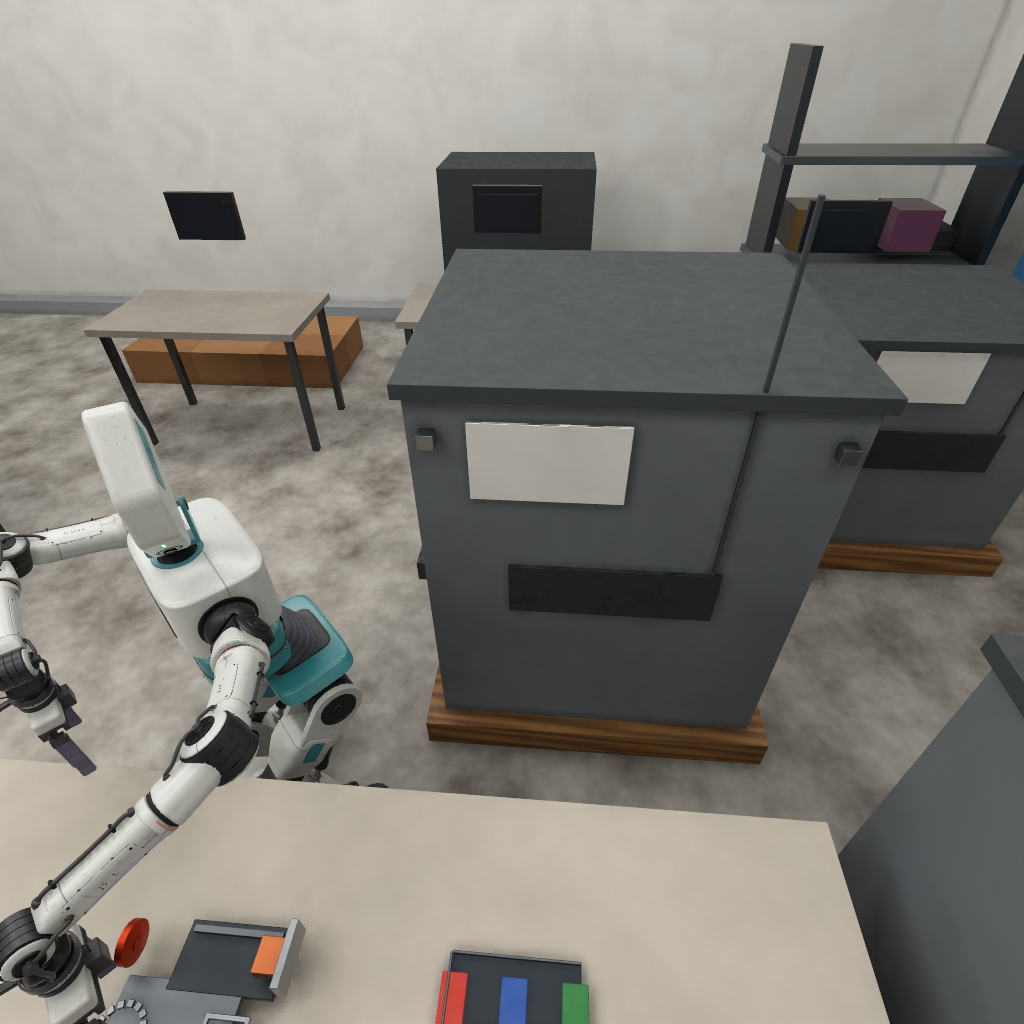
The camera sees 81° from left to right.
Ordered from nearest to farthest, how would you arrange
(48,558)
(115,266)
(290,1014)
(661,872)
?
(290,1014) → (661,872) → (48,558) → (115,266)

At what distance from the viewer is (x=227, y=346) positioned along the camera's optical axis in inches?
166.70

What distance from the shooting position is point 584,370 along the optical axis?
1339 mm

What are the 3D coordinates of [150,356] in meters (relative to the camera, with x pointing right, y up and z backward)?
(-2.548, 1.096, -4.215)

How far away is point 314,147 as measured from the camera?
4.52 meters

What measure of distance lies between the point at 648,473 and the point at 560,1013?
1.03 metres

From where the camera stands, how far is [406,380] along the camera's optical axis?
131.2 cm

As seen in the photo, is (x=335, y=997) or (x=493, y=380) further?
(x=493, y=380)

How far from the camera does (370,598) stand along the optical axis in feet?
8.89

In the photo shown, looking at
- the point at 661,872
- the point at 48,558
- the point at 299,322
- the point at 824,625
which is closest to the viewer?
the point at 661,872

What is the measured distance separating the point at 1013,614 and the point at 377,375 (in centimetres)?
392.8

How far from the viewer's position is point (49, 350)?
15.788 ft

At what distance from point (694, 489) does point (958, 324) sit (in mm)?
1627

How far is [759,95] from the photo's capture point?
409.7 cm

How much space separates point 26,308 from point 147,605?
4459 millimetres

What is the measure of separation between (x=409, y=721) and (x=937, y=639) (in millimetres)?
2189

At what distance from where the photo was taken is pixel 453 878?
3.673 ft

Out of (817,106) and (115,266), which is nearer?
(817,106)

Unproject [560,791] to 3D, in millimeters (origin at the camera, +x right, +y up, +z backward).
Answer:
(164, -946, -2024)

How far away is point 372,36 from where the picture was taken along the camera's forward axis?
13.337 ft

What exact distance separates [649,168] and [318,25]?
2477mm

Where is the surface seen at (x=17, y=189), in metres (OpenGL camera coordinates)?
(-4.044, 2.637, -4.889)

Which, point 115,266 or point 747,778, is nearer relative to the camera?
point 747,778
